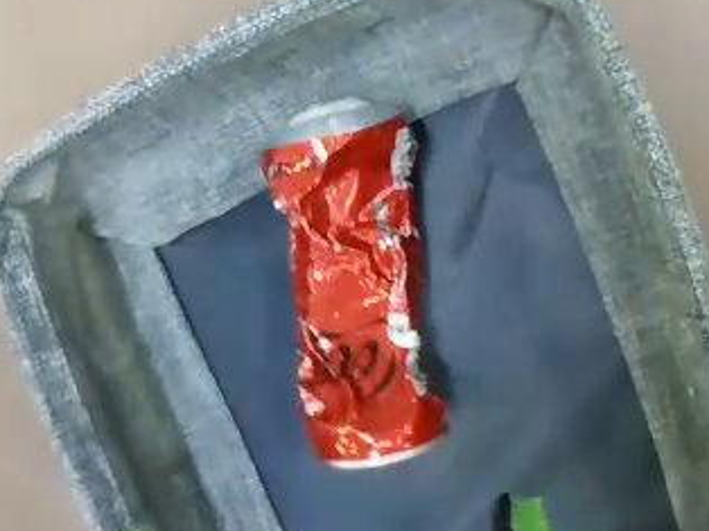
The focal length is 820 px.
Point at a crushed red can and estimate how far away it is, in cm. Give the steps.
Pixel: (339, 177)
Endpoints: (331, 101), (388, 461)
Size in the image = sqrt((388 - 331)^2 + (461 - 101)^2) = 364 px
True size: about 12.4 cm
Depth = focal length * true size / size in the image = 820 * 12.4 / 364 = 27.9 cm
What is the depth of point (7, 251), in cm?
28.6
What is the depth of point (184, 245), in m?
0.335
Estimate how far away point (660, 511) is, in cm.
29.7
